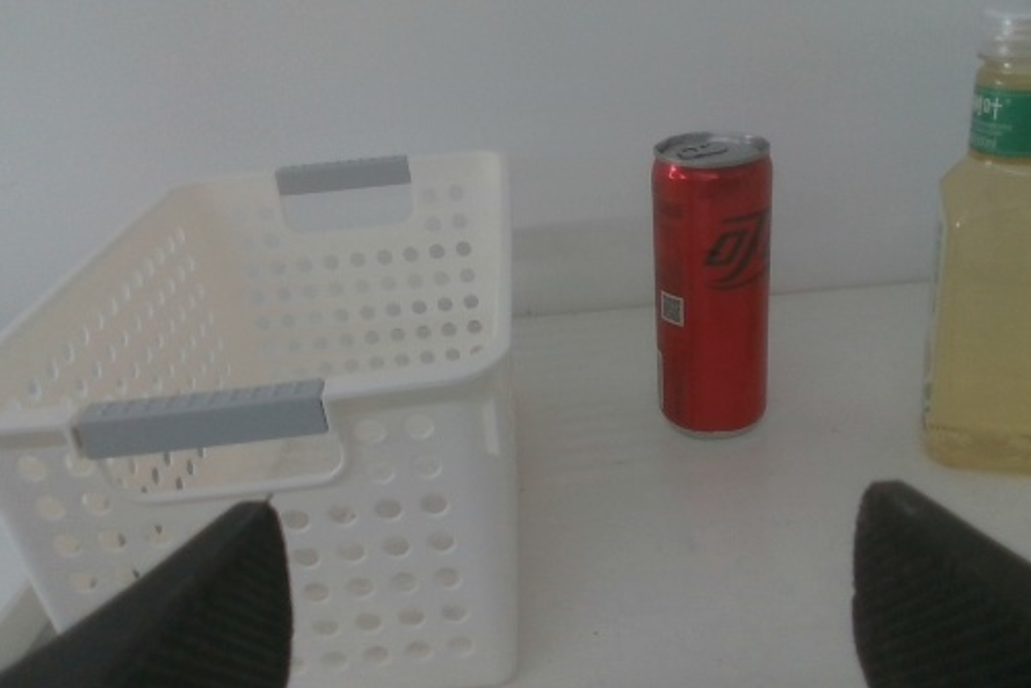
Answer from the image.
If one person said the bottle at pixel x=1019, y=189 is left of the red can at pixel x=713, y=165 and another said the red can at pixel x=713, y=165 is left of the bottle at pixel x=1019, y=189, which claim would be right, the second claim or the first claim?
[A] the first claim
[B] the second claim
[B] the second claim
In the picture, is moving to the red can at pixel x=713, y=165 from the centre a move towards or away from the left edge?
[A] away from
[B] towards
[A] away from
Which side edge, right or left, could the bottle at pixel x=1019, y=189 reach only after the longer sideways trip?
[A] left
[B] right
[A] left
